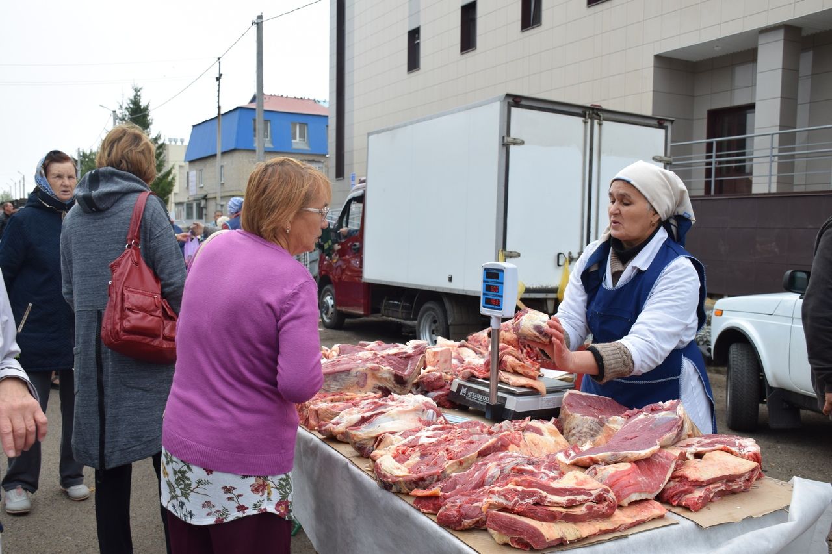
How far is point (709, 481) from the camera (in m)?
2.334
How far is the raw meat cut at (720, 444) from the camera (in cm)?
253.5
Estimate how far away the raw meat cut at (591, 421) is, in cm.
284.6
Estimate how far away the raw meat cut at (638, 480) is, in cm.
225.6
